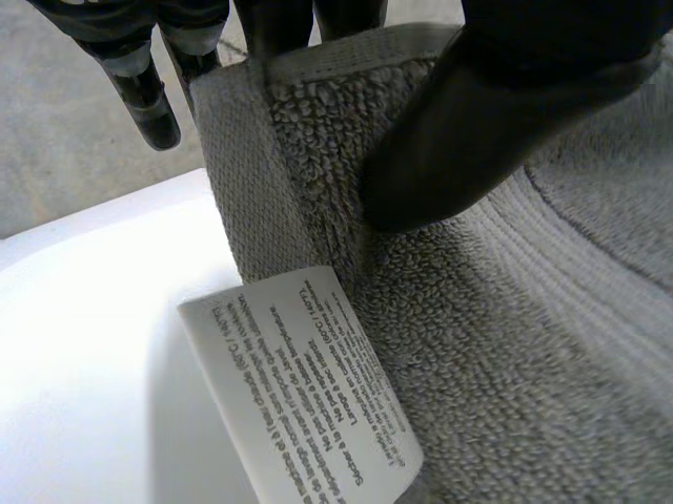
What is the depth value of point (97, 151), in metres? about 0.511 metres
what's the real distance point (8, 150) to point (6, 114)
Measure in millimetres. about 40 millimetres
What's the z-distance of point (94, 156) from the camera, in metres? about 0.513 metres
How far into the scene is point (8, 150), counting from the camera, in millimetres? about 477 millimetres
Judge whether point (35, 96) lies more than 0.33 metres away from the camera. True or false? true
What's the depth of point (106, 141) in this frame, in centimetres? about 51.1 centimetres
